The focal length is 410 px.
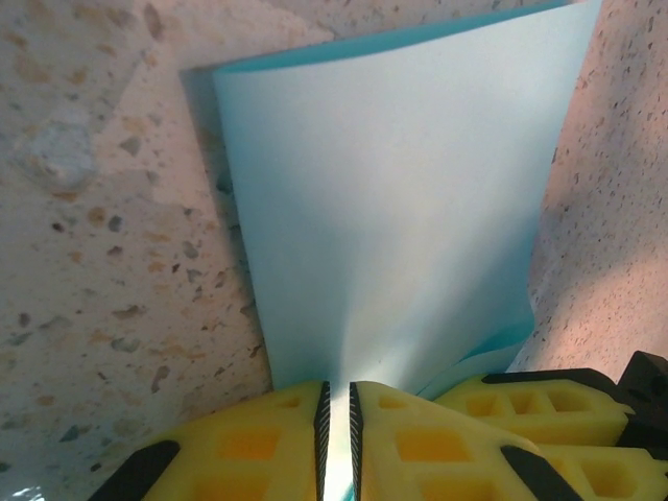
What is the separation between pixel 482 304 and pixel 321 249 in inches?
2.81

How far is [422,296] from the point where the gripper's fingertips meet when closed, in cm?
3.3

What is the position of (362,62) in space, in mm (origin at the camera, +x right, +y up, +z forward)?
(5, 31, 66)

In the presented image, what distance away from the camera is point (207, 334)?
0.069 meters

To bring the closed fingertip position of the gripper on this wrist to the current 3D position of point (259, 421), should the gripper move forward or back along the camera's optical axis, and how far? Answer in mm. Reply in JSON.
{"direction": "back", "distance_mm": 23}

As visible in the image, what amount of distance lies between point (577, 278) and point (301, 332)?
14.2 cm

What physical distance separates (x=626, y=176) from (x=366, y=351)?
0.141m

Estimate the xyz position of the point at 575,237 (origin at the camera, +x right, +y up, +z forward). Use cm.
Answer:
(9.2, 0.5, 15.4)

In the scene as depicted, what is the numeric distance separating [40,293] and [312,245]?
41 mm

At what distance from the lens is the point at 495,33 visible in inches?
3.26

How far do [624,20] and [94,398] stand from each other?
0.160m

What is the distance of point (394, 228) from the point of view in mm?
87

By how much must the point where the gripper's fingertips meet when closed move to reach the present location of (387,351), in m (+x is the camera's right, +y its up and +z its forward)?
(0.012, 0.009, 0.010)

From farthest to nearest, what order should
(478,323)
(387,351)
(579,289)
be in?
(579,289)
(478,323)
(387,351)

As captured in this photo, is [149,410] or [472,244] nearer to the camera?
[149,410]

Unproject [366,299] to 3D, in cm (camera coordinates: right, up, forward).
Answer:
(0.7, -1.1, 9.0)

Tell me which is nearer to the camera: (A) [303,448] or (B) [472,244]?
(A) [303,448]

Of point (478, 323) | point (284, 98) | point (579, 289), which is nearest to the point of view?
point (284, 98)

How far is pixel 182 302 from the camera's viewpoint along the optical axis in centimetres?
6.4

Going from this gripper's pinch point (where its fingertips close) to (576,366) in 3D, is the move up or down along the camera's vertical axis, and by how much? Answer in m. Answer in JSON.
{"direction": "down", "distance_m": 0.030}

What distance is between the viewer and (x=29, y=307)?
5.1 centimetres

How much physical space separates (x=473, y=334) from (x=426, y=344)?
0.025 metres

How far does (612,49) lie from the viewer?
119 millimetres

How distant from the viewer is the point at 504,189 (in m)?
0.109

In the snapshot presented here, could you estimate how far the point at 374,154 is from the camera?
76 mm

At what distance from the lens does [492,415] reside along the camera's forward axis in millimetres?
118
